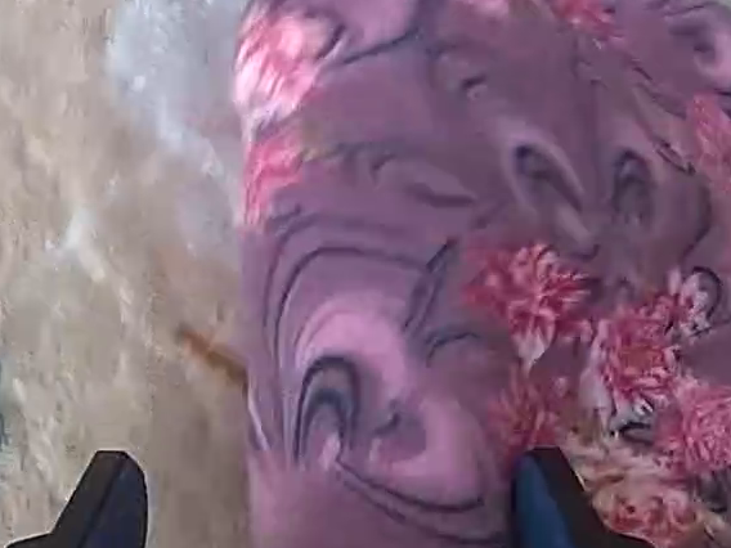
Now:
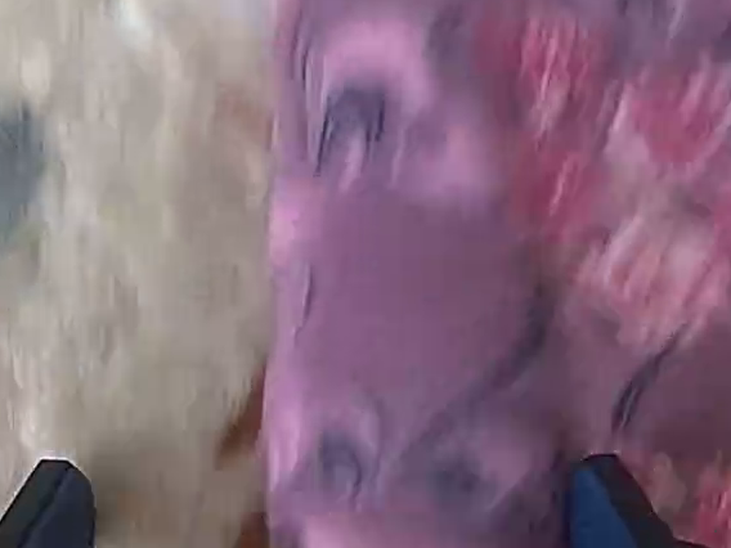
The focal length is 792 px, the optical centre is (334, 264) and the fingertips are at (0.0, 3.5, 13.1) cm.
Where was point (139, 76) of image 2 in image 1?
[93, 308]
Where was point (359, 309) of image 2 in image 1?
out of view
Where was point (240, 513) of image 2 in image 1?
out of view
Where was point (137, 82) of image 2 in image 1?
[91, 316]
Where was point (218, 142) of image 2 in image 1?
[181, 386]
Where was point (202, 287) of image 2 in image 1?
[175, 544]
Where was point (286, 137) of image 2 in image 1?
[261, 404]
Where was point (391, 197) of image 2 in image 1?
[372, 482]
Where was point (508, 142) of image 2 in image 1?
[490, 410]
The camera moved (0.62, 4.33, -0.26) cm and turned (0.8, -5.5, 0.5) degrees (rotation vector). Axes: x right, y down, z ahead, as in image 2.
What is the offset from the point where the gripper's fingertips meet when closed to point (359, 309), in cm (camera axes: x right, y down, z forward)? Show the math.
Match in image 1: out of view, so can't triangulate
Depth ~ 11.5 cm
Right of the camera = (x - centre x) * depth / focal length = (359 - 334) * 11.5 / 792 = 0.4 cm
Down from the camera = (y - centre y) * depth / focal length = (309 - 264) * 11.5 / 792 = 0.7 cm
Offset = (right, down, depth) - fingertips = (0.4, 0.7, 11.5) - (0.0, 3.5, 13.1) = (0.4, -2.8, -1.6) cm
Between the fingers? no
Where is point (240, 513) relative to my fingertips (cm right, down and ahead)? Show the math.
Match in image 1: out of view, so can't triangulate
Depth ~ 11.5 cm
Right of the camera ~ -1.4 cm
Down from the camera ~ 3.8 cm
Offset = (right, down, depth) - fingertips = (-1.4, 3.8, 11.5) - (0.0, 3.5, 13.1) = (-1.4, 0.3, -1.6) cm
Between the fingers? yes
